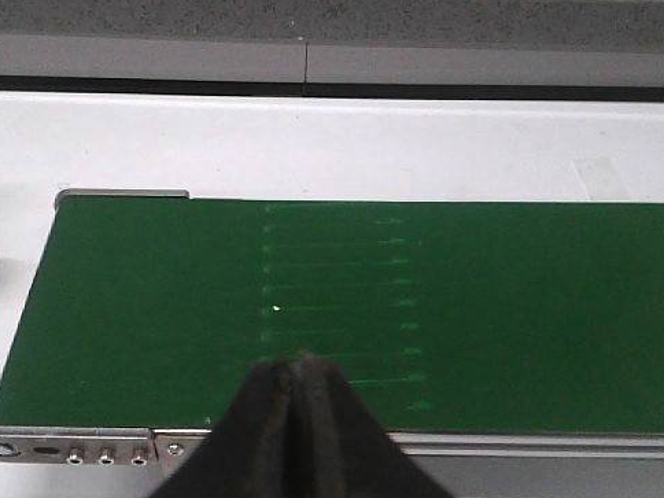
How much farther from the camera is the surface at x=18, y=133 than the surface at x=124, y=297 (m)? 0.181 m
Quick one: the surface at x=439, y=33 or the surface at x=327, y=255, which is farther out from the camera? the surface at x=439, y=33
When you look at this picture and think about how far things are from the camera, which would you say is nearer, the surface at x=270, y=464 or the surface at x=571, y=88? the surface at x=270, y=464
